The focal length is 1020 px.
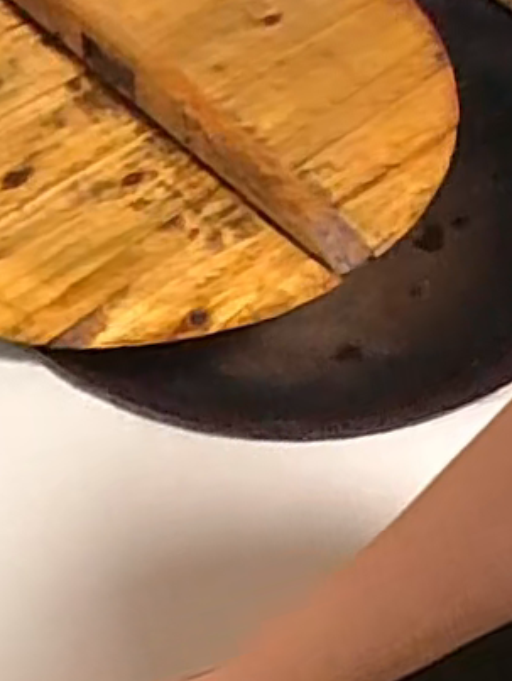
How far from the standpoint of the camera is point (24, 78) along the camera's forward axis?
0.883 meters

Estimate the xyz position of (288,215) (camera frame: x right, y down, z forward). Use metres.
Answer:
(0.025, -0.093, 0.770)

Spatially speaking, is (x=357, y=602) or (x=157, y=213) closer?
(x=357, y=602)

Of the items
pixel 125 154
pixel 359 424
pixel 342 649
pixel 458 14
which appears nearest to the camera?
pixel 342 649

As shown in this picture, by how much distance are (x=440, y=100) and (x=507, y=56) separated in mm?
141

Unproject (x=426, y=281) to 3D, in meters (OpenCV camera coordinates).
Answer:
(0.165, -0.057, 0.972)

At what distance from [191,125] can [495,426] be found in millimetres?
439

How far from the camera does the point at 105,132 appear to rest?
849mm

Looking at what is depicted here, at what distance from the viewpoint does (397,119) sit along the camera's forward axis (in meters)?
0.863

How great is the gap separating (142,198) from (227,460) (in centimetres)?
23.2

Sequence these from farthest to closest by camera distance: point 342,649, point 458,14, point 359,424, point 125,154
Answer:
point 458,14, point 125,154, point 359,424, point 342,649

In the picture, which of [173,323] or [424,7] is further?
[424,7]

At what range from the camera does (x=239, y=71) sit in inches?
35.02

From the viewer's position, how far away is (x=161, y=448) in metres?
0.719

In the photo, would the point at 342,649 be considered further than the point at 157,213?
No

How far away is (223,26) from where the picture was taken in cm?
93.0

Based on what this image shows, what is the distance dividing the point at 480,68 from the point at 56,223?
17.46 inches

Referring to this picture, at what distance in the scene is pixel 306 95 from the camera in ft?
2.888

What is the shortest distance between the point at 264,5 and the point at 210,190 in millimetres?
229

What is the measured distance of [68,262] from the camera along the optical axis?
0.772 metres

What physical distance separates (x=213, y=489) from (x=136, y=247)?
19.6 centimetres

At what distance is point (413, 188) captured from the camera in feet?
2.666

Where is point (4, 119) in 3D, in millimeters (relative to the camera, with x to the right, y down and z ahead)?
(-201, -178, 859)
